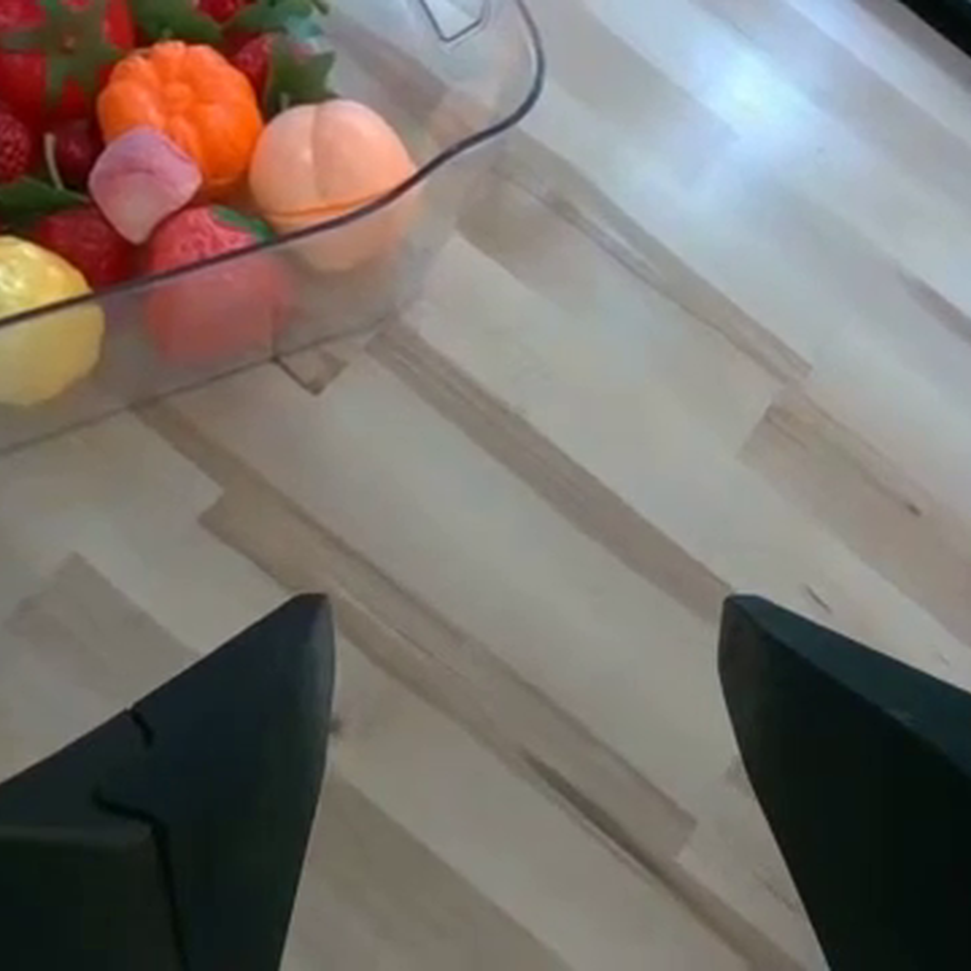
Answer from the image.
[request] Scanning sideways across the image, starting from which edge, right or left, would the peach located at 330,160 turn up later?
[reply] right
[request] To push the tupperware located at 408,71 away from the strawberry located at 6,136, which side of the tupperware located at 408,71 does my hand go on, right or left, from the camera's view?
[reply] left
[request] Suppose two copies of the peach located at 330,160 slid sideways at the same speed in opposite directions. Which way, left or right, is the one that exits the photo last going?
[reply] right
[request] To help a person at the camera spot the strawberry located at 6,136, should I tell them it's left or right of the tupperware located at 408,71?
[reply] left
